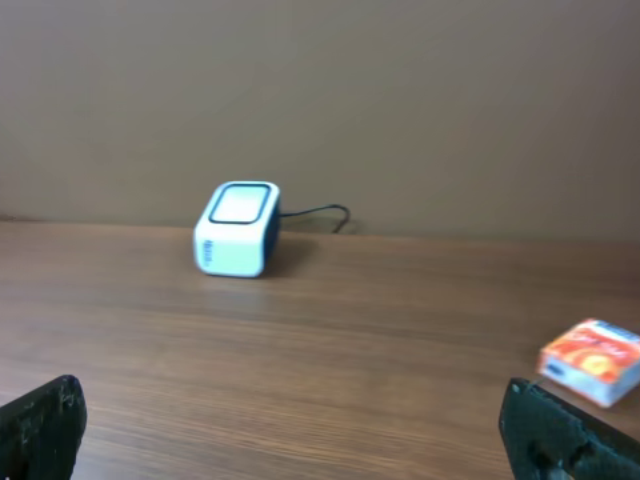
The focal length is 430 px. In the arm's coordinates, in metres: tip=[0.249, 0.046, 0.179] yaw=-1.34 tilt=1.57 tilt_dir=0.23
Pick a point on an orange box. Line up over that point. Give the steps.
Orange box: at (598, 359)
Going straight down, the gripper lands: below the image
Offset right in the image ≈ 0.220 m
Offset up in the image ≈ 0.190 m
Image right, in the arm's axes = (cos(yaw), sin(yaw)) = (cos(-1.34), sin(-1.34)) = (0.229, -0.973)
Image up, in the arm's axes = (-sin(yaw), cos(yaw)) = (0.973, 0.229)
Move = offset right × image right + offset up × image up = 0.220 × (0.229, -0.973) + 0.190 × (0.973, 0.229) = (0.235, -0.171) m
Target = tip + move = (0.249, 0.046) + (0.235, -0.171) = (0.484, -0.125) m
Distance to move = √(0.235² + (-0.171)²) = 0.291 m
Lined up before moving (within 0.02 m)? 0.291 ≥ 0.02, so no
